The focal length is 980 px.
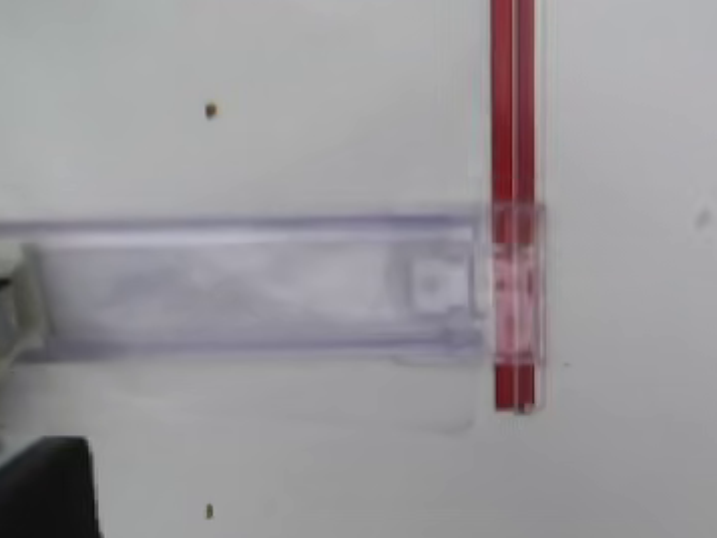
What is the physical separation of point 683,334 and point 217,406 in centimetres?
11.5

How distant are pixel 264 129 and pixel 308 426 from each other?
74 mm

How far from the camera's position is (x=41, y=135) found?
9.08 inches

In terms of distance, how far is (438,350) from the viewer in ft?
0.778

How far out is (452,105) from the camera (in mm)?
221

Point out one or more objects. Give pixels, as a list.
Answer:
- clear rail [254,286]

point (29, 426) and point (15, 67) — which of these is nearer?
point (15, 67)

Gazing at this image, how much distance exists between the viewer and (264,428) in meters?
0.247

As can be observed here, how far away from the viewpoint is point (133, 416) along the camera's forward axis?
0.248 m

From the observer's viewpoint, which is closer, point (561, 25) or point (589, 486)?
point (561, 25)

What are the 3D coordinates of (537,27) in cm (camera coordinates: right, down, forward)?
(4.0, -5.4, 21.5)

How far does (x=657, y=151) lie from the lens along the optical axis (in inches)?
8.66

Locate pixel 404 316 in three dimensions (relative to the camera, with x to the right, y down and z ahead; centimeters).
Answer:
(1.1, 1.1, 23.5)

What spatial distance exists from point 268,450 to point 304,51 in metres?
0.099

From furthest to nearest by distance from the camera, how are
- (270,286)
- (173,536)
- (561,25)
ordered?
(173,536) → (270,286) → (561,25)

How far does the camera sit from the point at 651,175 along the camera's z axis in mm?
222

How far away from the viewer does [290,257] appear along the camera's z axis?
234 mm

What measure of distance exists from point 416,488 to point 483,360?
3.8 centimetres
